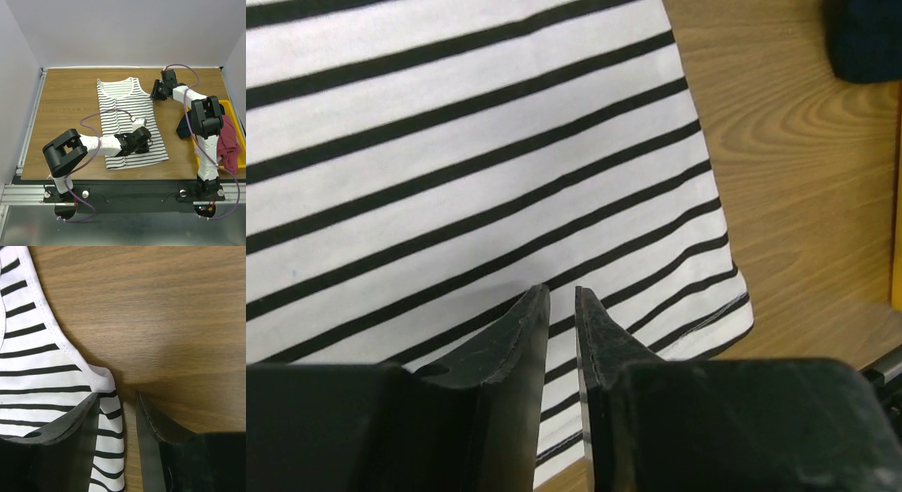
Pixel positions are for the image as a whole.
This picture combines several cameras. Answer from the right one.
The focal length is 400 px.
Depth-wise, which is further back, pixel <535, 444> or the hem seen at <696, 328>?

The hem seen at <696, 328>.

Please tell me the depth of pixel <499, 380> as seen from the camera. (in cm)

6.4cm.

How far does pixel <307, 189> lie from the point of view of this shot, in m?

0.123m.

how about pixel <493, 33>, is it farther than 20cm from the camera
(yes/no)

No.

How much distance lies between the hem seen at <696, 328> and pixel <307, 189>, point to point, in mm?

180mm.

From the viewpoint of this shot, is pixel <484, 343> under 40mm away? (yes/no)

No.

